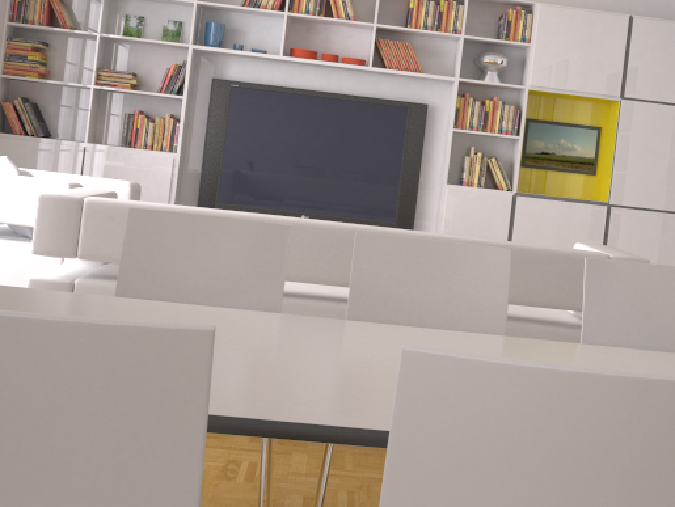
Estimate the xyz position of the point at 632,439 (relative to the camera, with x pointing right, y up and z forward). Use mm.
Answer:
(371, -235, 1454)

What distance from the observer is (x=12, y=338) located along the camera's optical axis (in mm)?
1415

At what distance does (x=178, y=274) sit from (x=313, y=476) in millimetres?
1143

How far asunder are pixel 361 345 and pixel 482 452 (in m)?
1.23

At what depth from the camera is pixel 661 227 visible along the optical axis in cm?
879

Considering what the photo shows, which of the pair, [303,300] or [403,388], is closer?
[403,388]

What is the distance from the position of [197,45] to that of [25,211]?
3.04 m

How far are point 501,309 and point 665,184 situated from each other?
5.74 meters

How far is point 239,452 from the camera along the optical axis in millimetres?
4476

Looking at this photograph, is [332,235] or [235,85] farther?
[235,85]

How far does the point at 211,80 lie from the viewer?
354 inches

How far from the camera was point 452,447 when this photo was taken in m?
1.48

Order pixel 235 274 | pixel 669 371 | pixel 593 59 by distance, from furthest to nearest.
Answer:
pixel 593 59 > pixel 235 274 > pixel 669 371

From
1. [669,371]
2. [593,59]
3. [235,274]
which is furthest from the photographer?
[593,59]

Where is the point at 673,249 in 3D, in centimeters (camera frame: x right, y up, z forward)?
(259, 2, 881)

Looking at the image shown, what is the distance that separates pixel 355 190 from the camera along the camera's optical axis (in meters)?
8.99

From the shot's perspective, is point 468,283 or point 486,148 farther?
point 486,148

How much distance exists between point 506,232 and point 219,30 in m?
2.65

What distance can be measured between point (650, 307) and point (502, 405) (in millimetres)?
2172

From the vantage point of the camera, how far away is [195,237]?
3487mm

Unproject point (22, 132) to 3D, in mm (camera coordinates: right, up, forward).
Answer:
(-2299, 896, 8802)

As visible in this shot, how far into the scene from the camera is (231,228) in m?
3.50

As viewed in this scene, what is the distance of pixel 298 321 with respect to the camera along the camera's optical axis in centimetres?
296
